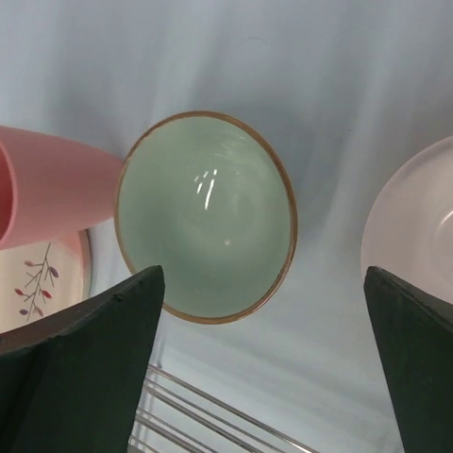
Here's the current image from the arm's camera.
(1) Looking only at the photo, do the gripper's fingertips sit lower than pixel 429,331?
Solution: No.
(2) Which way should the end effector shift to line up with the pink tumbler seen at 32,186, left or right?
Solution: Left.
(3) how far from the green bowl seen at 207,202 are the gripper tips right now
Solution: 5.3 inches.
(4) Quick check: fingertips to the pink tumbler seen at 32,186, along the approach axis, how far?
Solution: 2.8 inches.
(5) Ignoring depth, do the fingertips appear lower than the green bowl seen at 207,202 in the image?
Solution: Yes.
